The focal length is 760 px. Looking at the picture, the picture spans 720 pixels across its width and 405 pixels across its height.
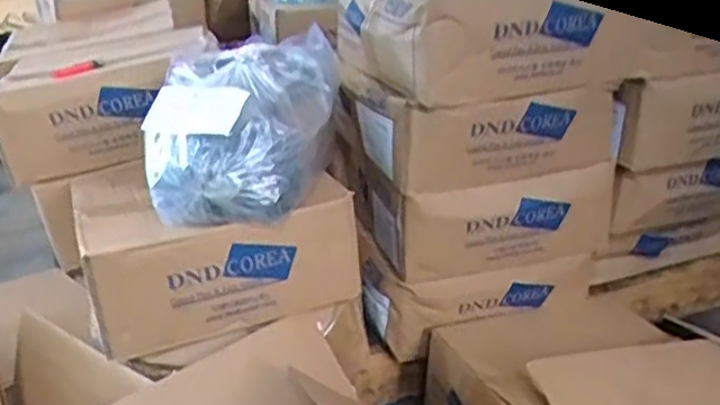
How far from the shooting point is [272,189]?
0.879 metres

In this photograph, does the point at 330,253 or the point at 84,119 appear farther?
the point at 84,119

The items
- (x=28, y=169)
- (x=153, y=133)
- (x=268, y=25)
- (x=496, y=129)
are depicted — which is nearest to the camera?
(x=153, y=133)

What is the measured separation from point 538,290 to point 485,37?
36.9 centimetres

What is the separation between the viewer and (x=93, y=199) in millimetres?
1032

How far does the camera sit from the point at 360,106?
3.521 feet

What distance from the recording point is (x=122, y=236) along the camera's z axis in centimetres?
89.5

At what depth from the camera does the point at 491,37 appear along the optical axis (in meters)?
1.005

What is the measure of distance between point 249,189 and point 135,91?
33.4 centimetres

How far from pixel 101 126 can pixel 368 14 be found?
424 mm

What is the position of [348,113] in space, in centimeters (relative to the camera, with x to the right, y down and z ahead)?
(-1.8, -13.5, 114.5)

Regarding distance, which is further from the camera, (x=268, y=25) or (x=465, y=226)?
(x=268, y=25)

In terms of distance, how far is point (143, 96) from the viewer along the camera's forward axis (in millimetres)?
1099

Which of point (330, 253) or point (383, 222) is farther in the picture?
point (383, 222)

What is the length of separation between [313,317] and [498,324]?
29.5 cm

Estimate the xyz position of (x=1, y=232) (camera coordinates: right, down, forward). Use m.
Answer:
(-0.958, 0.080, 2.034)

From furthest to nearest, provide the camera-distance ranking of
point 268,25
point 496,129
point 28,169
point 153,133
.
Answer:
point 268,25 → point 28,169 → point 496,129 → point 153,133

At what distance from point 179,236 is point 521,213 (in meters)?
0.456

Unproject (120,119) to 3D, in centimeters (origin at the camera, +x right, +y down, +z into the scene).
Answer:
(-35.0, -12.1, 111.6)

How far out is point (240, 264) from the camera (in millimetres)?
915

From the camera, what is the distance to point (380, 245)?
116.3 centimetres

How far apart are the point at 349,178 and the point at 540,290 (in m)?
0.371

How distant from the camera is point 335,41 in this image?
3.883ft
